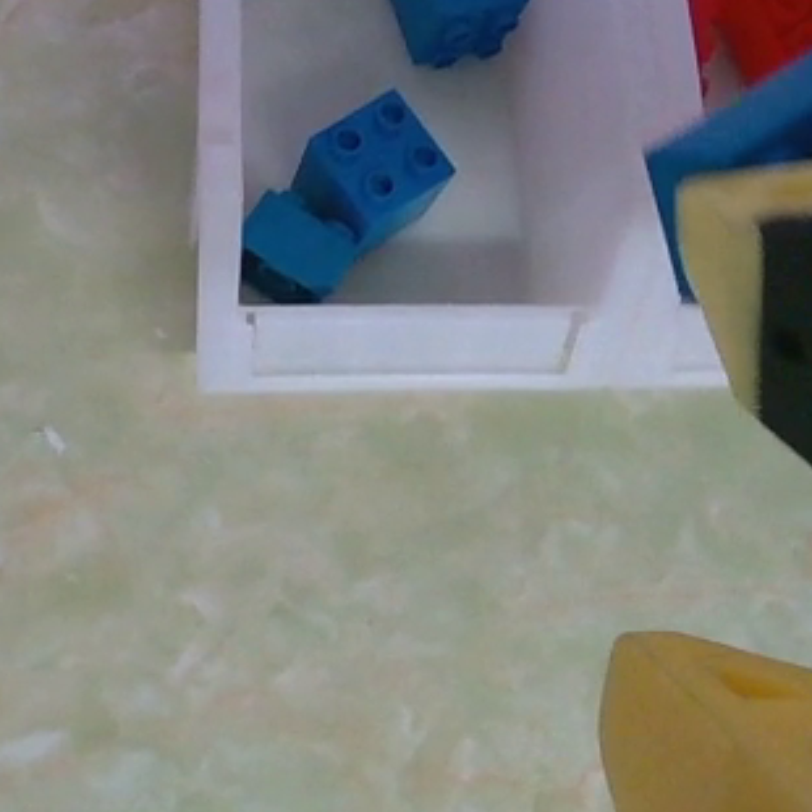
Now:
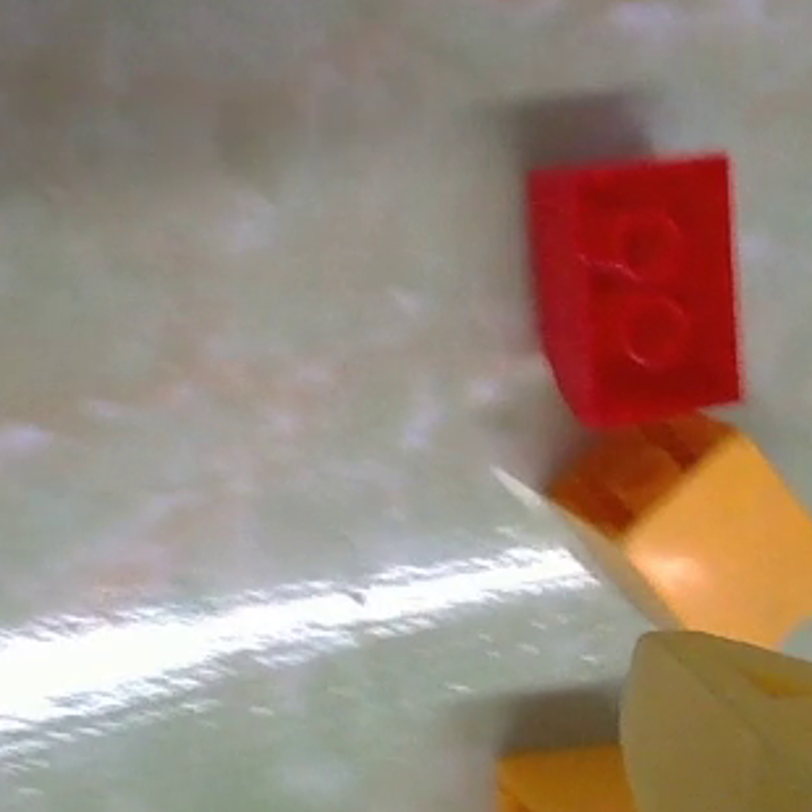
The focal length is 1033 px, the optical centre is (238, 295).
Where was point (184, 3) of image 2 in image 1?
[512, 726]
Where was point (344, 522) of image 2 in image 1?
out of view
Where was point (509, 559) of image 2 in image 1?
out of view
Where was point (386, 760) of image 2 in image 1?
out of view
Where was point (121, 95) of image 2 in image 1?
[470, 786]
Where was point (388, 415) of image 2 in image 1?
out of view
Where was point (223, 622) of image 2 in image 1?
out of view
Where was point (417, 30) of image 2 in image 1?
hidden
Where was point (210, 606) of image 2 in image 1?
out of view
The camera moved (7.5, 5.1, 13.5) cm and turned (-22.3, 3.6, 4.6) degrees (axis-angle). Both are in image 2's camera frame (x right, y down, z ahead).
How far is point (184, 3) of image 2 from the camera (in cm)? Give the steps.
Match in image 1: (512, 726)
Lens distortion: small
With the camera's turn undone = (512, 726) rotated by (22.3, -3.6, -4.6) degrees = (441, 280)
Shift in y = 280 - 3 = 277 px
Pixels from centre = 280 - 295 = -15 px
Depth = (focal length * move down - pixels from centre * move ahead) / shift = (1033 * 5.1 - (-15) * 13.5) / 277 = (5268.3 - (-202.5)) / 277 = 5470.8 / 277 = 19.8 cm
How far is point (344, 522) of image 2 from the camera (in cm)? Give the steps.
Match in image 1: out of view, so can't triangulate
Depth by eye ≈ 20.9 cm
